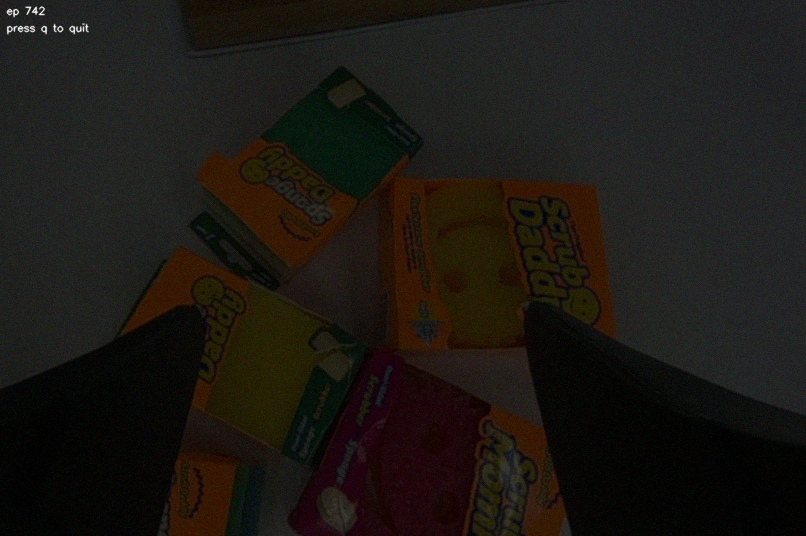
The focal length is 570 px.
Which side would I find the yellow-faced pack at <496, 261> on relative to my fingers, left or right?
Right.
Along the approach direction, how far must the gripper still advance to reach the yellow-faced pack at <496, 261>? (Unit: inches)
The yellow-faced pack at <496, 261> is 5.1 inches ahead.
